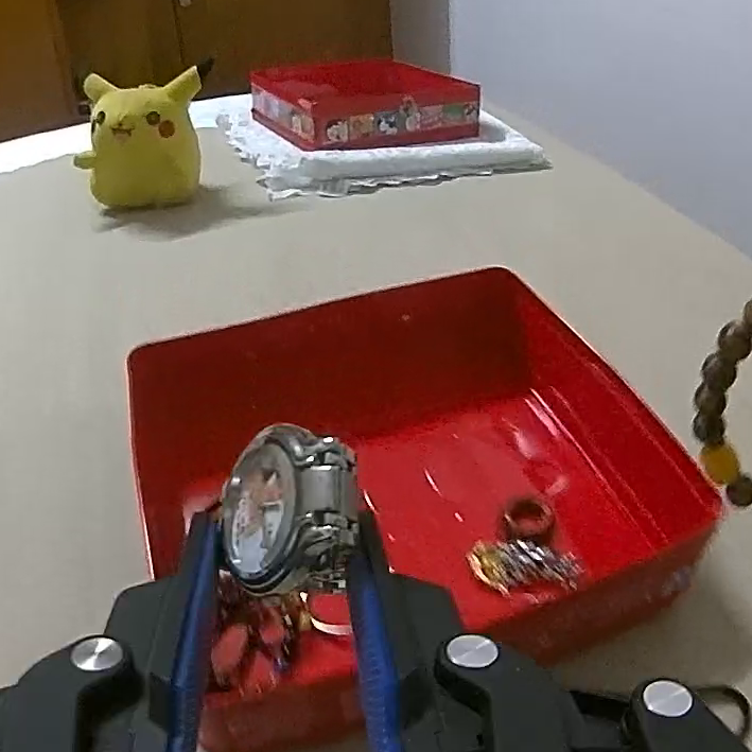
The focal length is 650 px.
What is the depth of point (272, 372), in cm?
40.5
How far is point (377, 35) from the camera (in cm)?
260.6
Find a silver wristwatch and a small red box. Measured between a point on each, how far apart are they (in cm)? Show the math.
Silver wristwatch: at (290, 500), depth ≈ 10.4 cm
Small red box: at (336, 102), depth ≈ 70.7 cm
Difference across the image ≈ 32.8 cm
Depth difference = 70.7 - 10.4 = 60.3 cm
Total distance = √(difference across the image² + depth difference²) = √(32.8² + 60.3²) = 68.6 cm
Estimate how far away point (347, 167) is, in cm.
69.5
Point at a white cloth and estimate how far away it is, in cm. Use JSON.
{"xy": [290, 169], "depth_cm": 71.0}
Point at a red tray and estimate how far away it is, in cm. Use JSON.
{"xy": [467, 399], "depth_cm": 40.9}
